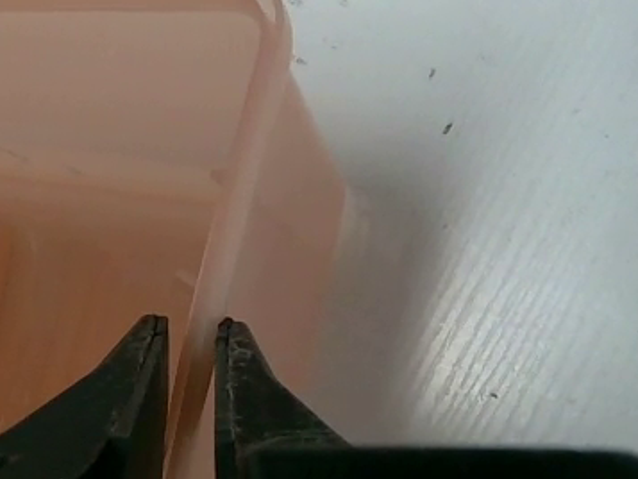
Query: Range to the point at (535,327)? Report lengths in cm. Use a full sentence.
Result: In this image, the depth of the point at (535,327) is roughly 22 cm.
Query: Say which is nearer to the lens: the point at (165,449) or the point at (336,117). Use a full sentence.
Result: Between the point at (336,117) and the point at (165,449), the nearer to the camera turns out to be the point at (165,449).
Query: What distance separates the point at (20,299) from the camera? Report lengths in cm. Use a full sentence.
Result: From the viewpoint of this photo, the point at (20,299) is 27 cm away.
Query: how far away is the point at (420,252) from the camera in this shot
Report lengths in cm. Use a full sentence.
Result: The point at (420,252) has a depth from the camera of 24 cm.
